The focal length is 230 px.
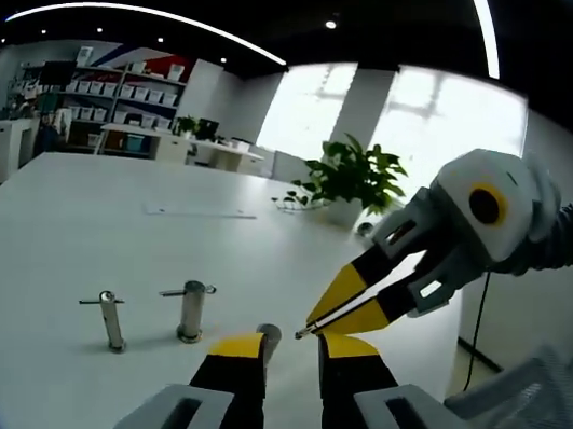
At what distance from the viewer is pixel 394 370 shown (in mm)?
225

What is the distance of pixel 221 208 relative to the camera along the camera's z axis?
0.594 metres

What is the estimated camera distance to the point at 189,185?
68.6 cm

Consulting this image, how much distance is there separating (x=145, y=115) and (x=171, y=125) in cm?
65.7

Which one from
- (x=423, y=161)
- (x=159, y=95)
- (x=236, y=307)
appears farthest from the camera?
(x=159, y=95)

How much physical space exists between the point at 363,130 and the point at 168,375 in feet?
10.136

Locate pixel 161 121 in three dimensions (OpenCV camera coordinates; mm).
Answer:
(-2668, -2068, 4109)

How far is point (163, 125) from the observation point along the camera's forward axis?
13.628 feet

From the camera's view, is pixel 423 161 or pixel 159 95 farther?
pixel 159 95

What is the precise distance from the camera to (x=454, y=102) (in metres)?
1.927

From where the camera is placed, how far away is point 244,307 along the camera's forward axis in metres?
0.267

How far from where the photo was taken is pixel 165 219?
16.40 inches

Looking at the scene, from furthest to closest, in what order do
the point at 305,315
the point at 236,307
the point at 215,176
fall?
the point at 215,176, the point at 305,315, the point at 236,307

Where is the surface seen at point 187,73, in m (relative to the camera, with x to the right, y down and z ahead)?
(-2.294, -3.357, 4.262)

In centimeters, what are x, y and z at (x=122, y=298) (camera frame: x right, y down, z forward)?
(-18.4, 8.8, 19.4)

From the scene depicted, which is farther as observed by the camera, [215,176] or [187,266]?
[215,176]

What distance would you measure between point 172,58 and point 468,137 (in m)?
5.742

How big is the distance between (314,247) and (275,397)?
1.384 ft

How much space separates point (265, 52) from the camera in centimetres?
347.9

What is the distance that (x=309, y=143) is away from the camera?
356.7 cm

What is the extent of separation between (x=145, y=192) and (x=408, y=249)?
583mm

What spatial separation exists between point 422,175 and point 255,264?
251.2 cm
